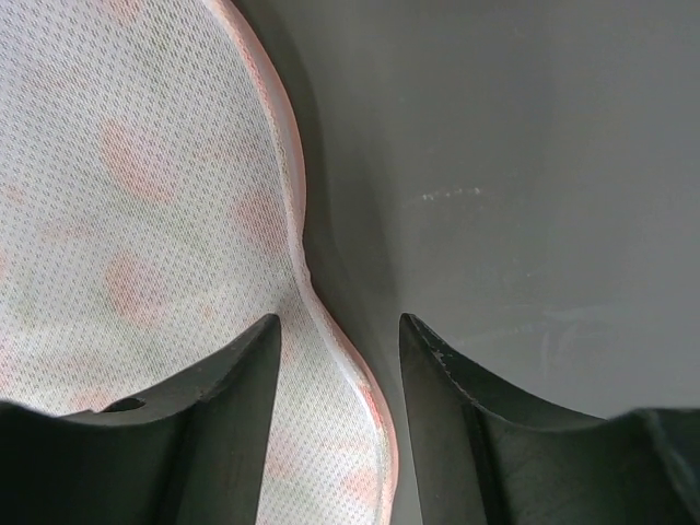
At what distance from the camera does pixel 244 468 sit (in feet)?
0.31

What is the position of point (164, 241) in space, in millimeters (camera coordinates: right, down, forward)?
(-64, -9, 148)

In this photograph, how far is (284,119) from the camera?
0.13m

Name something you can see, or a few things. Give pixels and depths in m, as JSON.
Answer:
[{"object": "table", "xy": [525, 165], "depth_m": 0.142}, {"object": "bag", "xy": [132, 165], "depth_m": 0.139}]

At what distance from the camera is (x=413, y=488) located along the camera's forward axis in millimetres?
186

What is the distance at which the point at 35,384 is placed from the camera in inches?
6.48

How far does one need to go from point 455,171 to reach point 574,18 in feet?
0.18

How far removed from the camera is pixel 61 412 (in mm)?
169

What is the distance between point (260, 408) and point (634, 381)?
0.15m

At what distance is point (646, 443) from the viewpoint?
33 mm

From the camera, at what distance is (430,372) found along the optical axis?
3.81 inches

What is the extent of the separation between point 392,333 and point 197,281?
73 millimetres

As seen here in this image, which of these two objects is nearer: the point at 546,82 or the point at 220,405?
the point at 220,405

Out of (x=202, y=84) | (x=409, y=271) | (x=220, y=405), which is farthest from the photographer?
(x=409, y=271)

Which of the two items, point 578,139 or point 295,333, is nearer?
point 578,139

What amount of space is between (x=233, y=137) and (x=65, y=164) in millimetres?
57

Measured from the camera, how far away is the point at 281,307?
15.6 cm

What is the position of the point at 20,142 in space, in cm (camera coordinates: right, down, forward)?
(-10.6, -4.0, 13.7)
